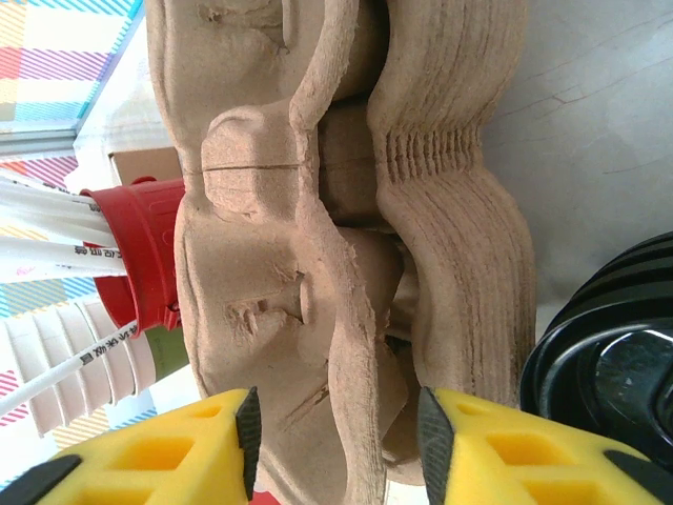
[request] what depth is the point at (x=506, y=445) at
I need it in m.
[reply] roughly 0.070 m
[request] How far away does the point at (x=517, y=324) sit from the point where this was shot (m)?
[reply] roughly 0.119 m
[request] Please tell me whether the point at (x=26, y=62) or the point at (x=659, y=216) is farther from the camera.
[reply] the point at (x=26, y=62)
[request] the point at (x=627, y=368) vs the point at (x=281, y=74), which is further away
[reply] the point at (x=281, y=74)
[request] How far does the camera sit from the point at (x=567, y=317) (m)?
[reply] roughly 0.105 m
